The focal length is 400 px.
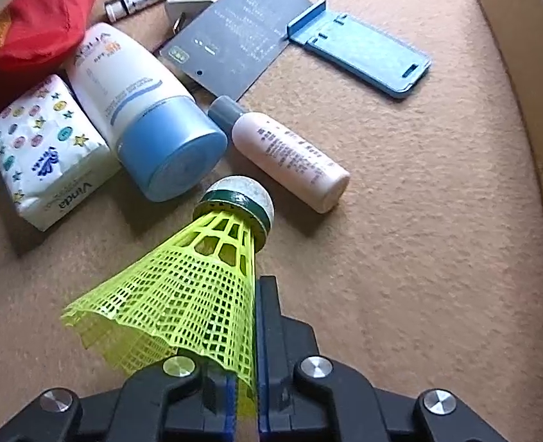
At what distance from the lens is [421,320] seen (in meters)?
0.146

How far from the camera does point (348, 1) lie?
0.722ft

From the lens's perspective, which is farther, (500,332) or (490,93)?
(490,93)

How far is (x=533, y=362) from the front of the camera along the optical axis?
5.17 inches

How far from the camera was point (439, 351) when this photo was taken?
14.0cm

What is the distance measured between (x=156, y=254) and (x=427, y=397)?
0.272 ft

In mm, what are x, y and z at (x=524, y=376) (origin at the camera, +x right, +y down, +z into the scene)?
(104, 66, 130)

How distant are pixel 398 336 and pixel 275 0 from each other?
194mm

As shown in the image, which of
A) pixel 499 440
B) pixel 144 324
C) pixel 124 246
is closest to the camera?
pixel 499 440

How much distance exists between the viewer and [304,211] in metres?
0.168

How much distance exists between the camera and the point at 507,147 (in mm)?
170

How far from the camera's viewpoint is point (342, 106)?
0.617 feet

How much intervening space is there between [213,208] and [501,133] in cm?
14.8

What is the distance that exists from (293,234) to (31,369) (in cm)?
13.6

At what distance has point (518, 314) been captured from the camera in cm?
14.0

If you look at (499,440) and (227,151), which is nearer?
(499,440)

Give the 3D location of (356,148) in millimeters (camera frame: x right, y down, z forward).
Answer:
(40, -33, 178)

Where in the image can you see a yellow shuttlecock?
[194,293]
